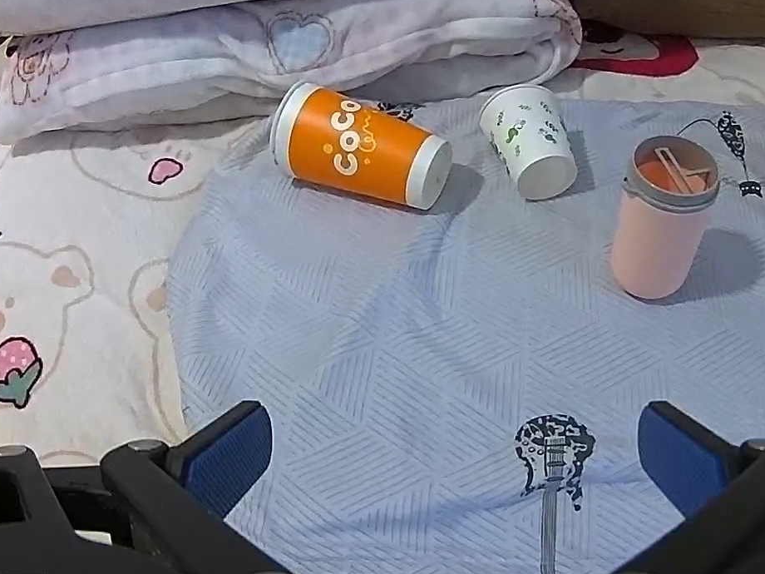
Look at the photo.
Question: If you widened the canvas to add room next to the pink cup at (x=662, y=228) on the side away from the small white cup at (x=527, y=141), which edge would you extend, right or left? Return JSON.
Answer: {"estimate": "right"}

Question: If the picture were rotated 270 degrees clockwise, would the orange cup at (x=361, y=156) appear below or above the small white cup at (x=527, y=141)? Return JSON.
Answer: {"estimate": "below"}

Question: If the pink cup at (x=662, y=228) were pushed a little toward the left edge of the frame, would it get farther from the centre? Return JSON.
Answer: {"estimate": "no"}

